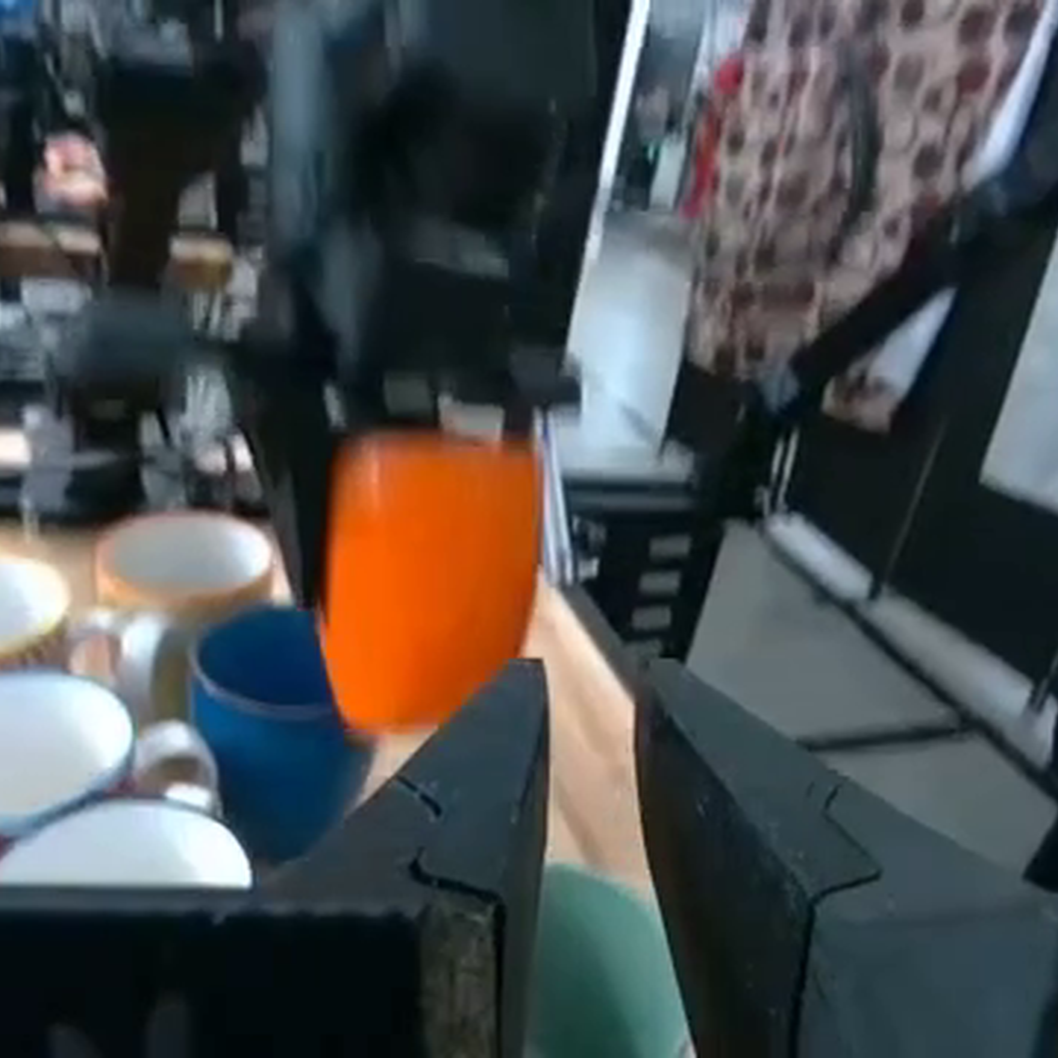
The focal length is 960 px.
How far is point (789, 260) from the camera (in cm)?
293.2
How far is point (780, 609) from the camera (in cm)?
278.5
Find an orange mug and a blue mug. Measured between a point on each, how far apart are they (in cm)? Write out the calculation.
Orange mug: at (433, 542), depth ≈ 32.8 cm
Blue mug: at (289, 753), depth ≈ 39.7 cm
Difference across the image ≈ 11.0 cm
Depth difference = 39.7 - 32.8 = 6.9 cm
Straight-line distance = sqrt(difference across the image^2 + depth difference^2) = sqrt(11.0^2 + 6.9^2) = 13.0 cm
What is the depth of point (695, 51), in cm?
467.1
